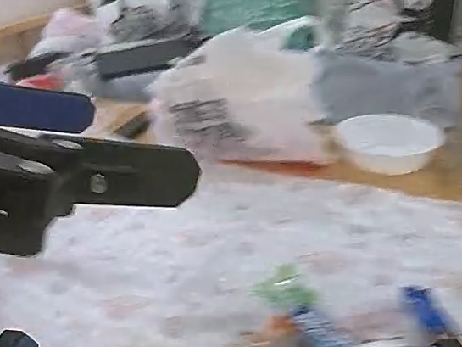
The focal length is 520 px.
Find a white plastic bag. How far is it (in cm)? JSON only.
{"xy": [242, 97], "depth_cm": 62.0}
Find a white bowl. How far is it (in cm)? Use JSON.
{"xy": [375, 144], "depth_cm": 68.0}
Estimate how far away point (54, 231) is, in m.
0.573
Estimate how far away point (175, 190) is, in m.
0.169
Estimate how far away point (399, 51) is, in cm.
153.4
